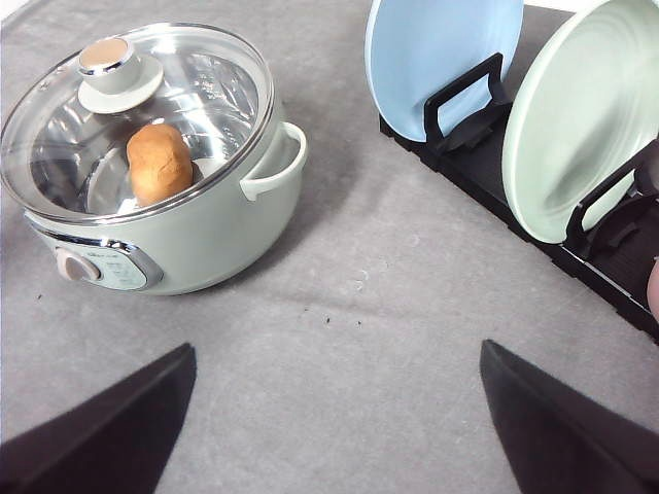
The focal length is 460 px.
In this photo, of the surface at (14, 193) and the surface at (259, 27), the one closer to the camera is the surface at (14, 193).
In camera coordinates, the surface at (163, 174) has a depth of 42.2 cm.
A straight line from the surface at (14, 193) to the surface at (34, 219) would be 2.8 cm long.
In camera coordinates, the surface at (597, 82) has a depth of 39.4 cm.
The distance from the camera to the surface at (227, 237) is 39.4 cm.
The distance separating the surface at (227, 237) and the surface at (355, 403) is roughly 17.5 cm.
